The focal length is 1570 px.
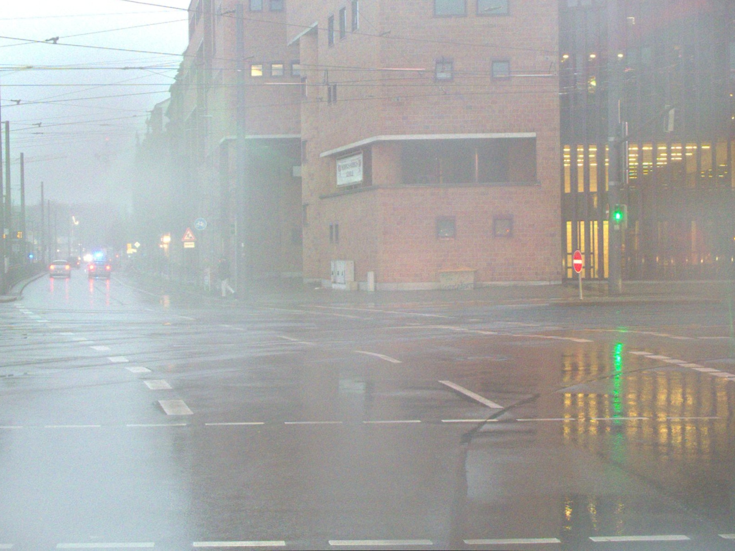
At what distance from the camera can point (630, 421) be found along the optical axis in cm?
1421

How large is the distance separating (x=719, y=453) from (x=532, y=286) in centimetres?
2411

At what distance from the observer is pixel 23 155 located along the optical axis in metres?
57.2

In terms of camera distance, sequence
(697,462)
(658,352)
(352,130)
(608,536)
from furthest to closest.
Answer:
1. (352,130)
2. (697,462)
3. (658,352)
4. (608,536)

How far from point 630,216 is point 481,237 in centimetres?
966

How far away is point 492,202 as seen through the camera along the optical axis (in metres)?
66.5

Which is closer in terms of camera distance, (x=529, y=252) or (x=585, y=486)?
(x=585, y=486)

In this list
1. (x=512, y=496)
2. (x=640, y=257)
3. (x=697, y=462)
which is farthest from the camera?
(x=640, y=257)

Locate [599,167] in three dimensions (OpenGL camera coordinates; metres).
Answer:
(9.76, 4.50, -66.13)

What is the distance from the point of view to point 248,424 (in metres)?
14.0

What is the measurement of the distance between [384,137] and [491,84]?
17.1 ft

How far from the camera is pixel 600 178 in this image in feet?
217

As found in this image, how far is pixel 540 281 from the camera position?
66.4 metres

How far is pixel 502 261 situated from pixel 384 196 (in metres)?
5.88

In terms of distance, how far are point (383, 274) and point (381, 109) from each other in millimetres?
7260

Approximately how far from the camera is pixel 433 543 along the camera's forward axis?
827 cm

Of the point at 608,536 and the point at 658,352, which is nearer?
the point at 608,536

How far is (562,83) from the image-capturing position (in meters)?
66.2

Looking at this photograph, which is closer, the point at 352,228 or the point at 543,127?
the point at 543,127

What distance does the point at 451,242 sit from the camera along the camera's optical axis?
2623 inches

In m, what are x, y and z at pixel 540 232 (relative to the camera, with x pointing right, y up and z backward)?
(7.31, 1.79, -66.37)

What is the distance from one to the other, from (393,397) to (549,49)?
16.3m

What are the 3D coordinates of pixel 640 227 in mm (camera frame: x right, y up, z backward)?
(10144, 1782, -58360)
